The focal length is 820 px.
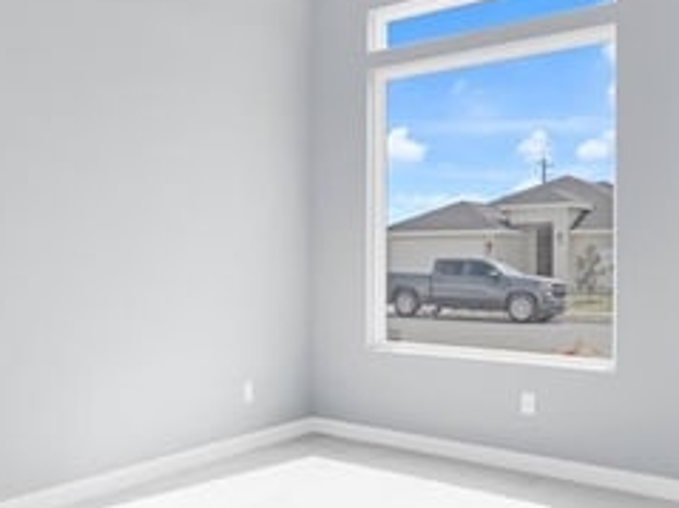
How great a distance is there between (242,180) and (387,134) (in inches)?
41.1

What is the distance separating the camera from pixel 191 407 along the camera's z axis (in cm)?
453

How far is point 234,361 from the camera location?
486cm

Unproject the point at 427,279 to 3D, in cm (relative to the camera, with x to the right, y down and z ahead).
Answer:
(53, 16, 526)

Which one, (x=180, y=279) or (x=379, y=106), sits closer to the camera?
(x=180, y=279)

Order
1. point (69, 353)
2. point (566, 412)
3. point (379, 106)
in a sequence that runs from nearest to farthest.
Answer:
point (69, 353)
point (566, 412)
point (379, 106)

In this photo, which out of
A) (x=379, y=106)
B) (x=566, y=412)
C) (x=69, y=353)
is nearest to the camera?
(x=69, y=353)

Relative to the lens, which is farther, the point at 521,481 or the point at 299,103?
the point at 299,103

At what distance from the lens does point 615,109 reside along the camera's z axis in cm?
439

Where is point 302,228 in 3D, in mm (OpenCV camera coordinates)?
(-271, -174, 5465)

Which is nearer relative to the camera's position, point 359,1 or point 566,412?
point 566,412

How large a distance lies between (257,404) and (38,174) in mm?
2077

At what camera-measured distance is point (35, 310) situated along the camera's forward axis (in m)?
3.64

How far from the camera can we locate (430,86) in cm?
520

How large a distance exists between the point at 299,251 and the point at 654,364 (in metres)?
2.23

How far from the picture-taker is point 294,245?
212 inches

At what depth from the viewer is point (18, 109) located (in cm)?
356

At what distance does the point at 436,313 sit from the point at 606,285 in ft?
3.53

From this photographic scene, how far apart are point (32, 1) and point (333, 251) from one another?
8.29 ft

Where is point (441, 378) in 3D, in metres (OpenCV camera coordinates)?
(0.58, 0.73, 4.96)

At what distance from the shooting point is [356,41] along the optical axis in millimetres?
5323

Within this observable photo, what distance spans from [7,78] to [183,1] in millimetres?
1296

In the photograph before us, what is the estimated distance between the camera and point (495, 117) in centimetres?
495
